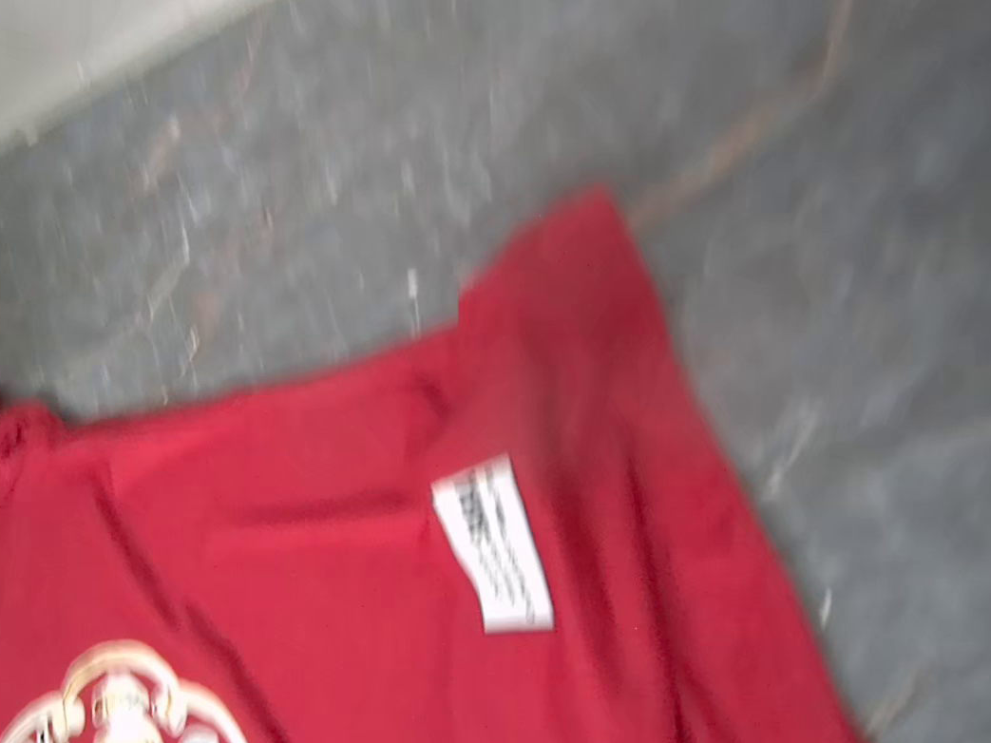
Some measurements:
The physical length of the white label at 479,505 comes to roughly 53 mm.
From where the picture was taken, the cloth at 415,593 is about 240 mm away.
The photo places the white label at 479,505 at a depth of 212 mm.
